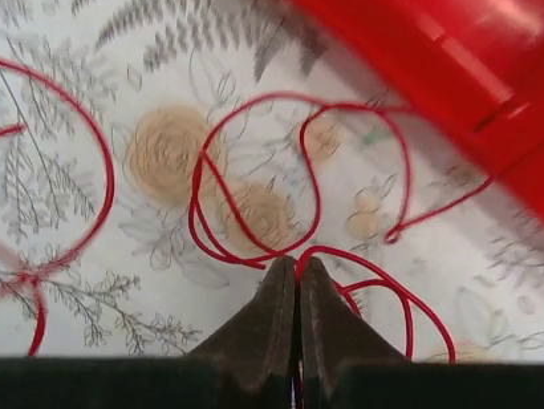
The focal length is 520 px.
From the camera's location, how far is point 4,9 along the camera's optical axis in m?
0.219

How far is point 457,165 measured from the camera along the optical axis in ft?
0.656

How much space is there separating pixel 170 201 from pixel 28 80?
0.254 feet

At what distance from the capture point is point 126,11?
8.40 inches

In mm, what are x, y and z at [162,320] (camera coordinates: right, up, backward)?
(-44, -47, -215)

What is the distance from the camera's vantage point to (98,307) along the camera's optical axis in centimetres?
21.7

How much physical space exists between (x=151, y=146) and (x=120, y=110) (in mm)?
20

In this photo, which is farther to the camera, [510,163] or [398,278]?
[398,278]

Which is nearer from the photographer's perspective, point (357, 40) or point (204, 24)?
point (357, 40)

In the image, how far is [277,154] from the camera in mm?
208

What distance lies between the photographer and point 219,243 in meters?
0.211

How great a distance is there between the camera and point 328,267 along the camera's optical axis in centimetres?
20.7

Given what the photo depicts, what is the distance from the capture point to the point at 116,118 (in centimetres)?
21.5

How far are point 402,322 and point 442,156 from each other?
6.7 cm

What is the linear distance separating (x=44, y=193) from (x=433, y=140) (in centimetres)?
15.9

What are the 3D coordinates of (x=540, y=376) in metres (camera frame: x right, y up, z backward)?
(0.017, -0.011, -0.032)

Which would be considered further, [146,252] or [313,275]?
[146,252]
